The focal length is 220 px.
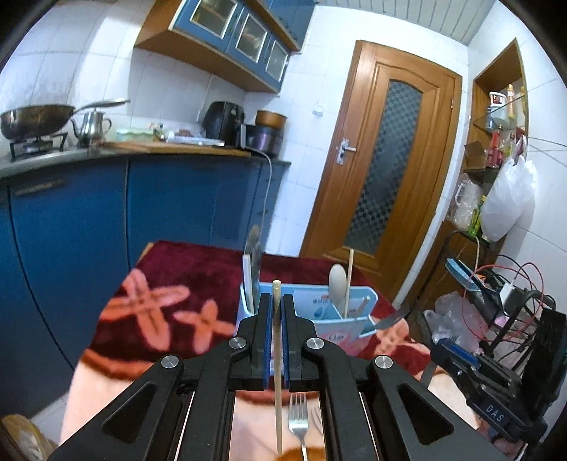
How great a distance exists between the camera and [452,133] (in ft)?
3.377

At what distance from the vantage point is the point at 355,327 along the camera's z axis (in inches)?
9.35

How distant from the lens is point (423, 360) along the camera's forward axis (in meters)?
0.303

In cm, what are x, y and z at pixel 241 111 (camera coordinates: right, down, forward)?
(-22.0, -78.1, 112.0)

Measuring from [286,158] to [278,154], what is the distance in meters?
0.098

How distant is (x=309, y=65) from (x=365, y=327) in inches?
70.25

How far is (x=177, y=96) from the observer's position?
977mm

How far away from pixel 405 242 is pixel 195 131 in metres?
1.594

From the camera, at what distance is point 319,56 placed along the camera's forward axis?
1.209m

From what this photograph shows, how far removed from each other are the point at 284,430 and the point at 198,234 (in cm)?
90.5

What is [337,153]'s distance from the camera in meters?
1.349

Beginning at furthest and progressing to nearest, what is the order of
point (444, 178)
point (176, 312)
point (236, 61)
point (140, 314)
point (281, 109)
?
1. point (281, 109)
2. point (444, 178)
3. point (236, 61)
4. point (176, 312)
5. point (140, 314)

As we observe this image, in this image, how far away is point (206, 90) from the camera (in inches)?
44.86

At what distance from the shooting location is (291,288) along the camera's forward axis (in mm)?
269

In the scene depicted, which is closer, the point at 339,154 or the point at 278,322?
the point at 278,322

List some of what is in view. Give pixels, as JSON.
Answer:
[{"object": "wooden chopstick", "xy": [278, 372]}]

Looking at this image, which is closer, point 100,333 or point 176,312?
point 100,333

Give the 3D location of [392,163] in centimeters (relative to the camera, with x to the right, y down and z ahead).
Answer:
(76.9, -53.4, 126.8)
